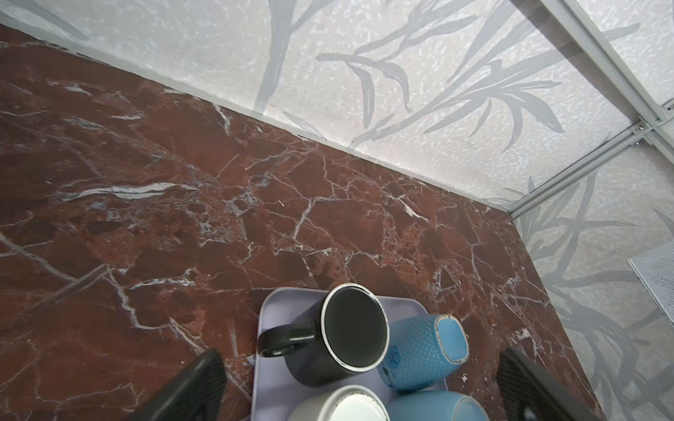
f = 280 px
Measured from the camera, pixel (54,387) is 0.248 meters away.
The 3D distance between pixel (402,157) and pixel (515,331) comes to 0.426 meters.
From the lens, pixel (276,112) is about 0.550 meters away.
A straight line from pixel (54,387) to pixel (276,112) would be 0.444 meters long.
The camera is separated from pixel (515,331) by 0.556 meters.
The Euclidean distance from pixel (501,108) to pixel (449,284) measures 0.371 meters.
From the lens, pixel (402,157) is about 0.670 meters away.
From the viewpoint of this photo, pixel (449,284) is 0.534 meters away.
